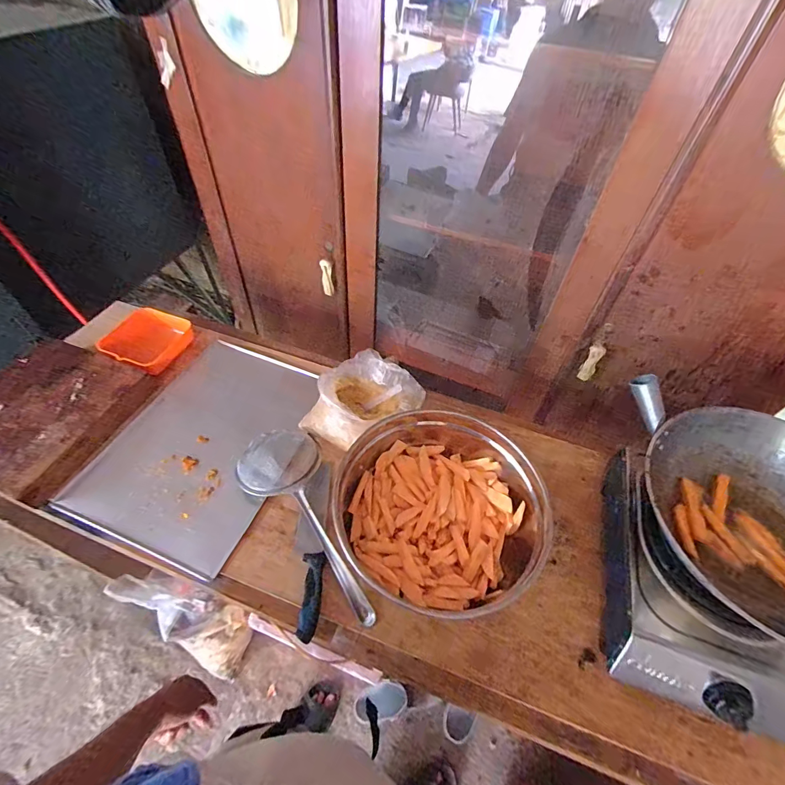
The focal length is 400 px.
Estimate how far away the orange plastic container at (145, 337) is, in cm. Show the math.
Edges: (95, 348), (194, 335)
Real span ≈ 23.1 cm
Apparent span = √((194 - 95)² + (348 - 335)²) = 100 px
Distance from the camera = focal length · real span / apparent span = 400 · 23.1 / 100 = 92.4 cm
